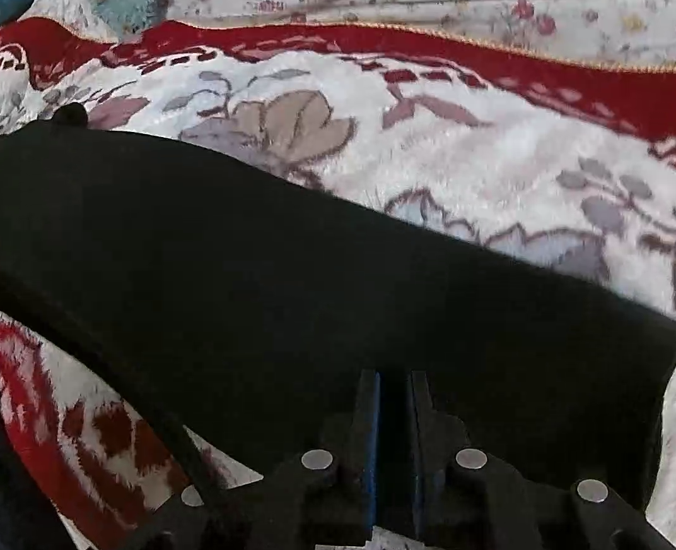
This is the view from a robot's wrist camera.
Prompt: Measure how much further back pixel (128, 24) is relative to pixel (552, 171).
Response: 10.3 in

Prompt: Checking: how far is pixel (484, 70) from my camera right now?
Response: 11.2 in

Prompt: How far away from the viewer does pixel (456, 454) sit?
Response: 3.0 in

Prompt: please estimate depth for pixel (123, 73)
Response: 14.2 in

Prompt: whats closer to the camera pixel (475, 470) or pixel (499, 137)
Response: pixel (475, 470)

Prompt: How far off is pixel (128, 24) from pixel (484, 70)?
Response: 21.6 in

